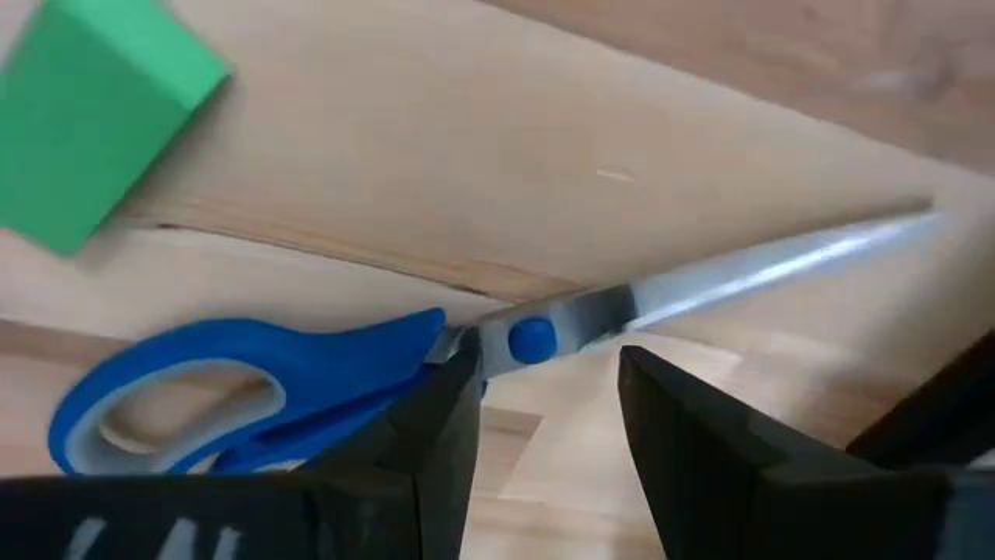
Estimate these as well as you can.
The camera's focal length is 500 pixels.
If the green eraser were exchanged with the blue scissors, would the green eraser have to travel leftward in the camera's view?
no
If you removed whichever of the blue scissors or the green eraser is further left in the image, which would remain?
the blue scissors
